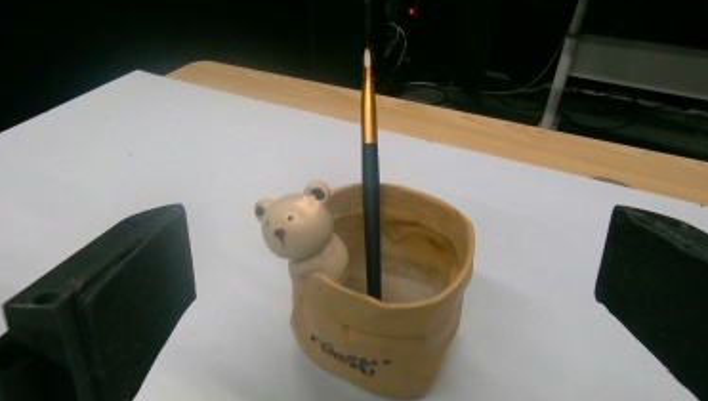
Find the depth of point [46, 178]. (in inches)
14.1
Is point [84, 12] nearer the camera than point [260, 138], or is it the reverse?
point [260, 138]
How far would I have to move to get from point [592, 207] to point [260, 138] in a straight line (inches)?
11.1
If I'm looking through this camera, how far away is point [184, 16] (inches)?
52.2
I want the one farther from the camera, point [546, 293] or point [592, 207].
point [592, 207]
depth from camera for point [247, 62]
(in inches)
61.3
